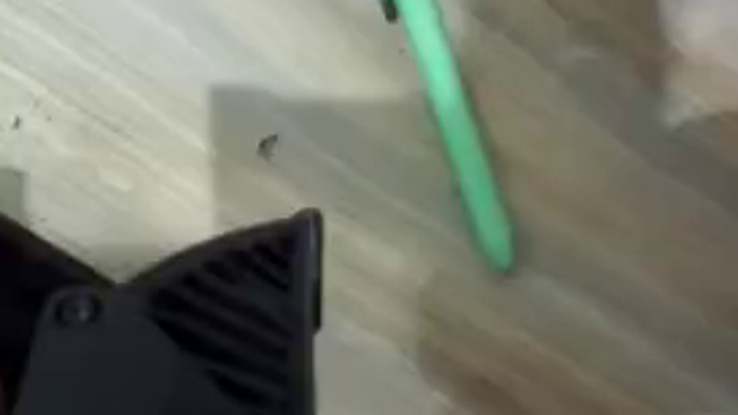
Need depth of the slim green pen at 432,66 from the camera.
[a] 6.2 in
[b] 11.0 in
b
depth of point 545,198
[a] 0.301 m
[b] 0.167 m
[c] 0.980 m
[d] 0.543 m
a
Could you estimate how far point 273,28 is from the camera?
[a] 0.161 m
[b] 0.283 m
b
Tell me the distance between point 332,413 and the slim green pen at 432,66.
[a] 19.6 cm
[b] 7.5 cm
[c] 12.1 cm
c
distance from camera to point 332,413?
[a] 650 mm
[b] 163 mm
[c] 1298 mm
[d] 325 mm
d
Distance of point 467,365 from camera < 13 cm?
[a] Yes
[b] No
b
